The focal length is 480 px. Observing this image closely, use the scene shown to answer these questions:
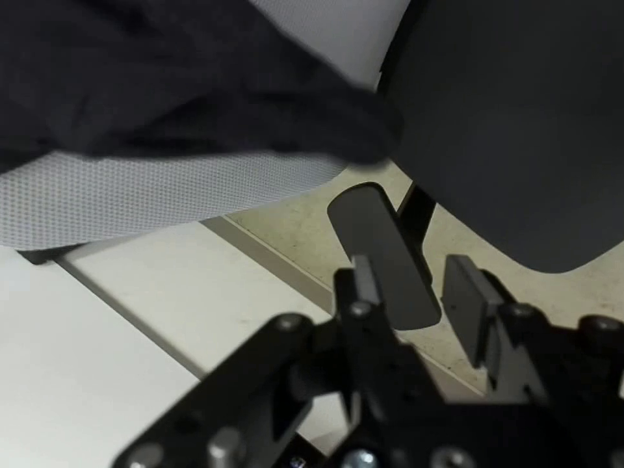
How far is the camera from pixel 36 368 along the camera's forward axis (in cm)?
117.0

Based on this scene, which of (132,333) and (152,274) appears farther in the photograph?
(152,274)

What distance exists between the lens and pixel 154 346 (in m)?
1.292

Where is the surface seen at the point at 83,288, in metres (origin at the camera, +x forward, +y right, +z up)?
(1.378, -0.653, -0.155)

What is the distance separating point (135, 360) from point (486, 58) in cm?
107.7

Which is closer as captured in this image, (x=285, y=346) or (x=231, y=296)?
(x=285, y=346)

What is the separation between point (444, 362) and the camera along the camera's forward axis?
1639 millimetres

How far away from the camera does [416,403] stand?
8.7cm

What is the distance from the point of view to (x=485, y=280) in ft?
0.486

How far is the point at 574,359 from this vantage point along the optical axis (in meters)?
0.100

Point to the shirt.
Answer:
[132, 84]

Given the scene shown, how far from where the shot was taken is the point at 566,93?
644mm

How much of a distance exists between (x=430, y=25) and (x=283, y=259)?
1.136m

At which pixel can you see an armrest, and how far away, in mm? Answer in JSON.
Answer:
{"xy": [383, 253], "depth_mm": 697}

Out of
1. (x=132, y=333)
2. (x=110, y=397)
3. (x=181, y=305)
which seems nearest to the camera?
(x=110, y=397)

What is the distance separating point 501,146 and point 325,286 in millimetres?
1044

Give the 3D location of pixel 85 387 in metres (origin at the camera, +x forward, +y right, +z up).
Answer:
(1.164, -0.547, -0.370)

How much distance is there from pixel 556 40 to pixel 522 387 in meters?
0.655

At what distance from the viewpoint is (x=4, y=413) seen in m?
1.079
